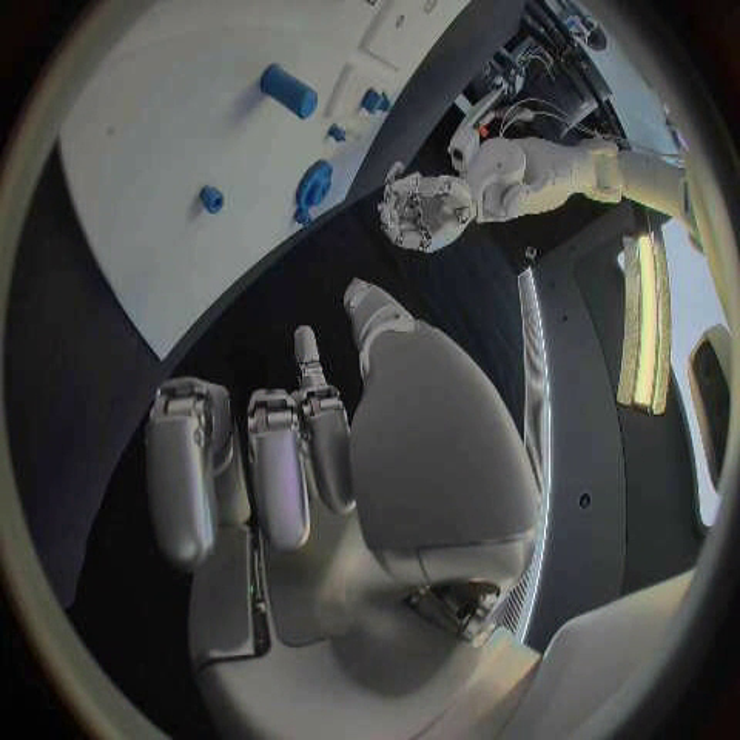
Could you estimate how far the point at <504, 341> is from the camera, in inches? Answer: It's roughly 58.3 inches from the lens.
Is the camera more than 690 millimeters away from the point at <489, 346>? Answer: yes
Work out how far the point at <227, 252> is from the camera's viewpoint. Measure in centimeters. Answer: Estimated at 17.9 centimeters.
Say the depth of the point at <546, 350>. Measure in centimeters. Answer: The depth is 157.0 centimeters.
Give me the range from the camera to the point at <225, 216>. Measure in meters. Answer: Roughly 0.143 meters.
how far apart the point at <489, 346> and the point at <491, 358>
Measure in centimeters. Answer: Roughly 7.0 centimeters in a straight line.
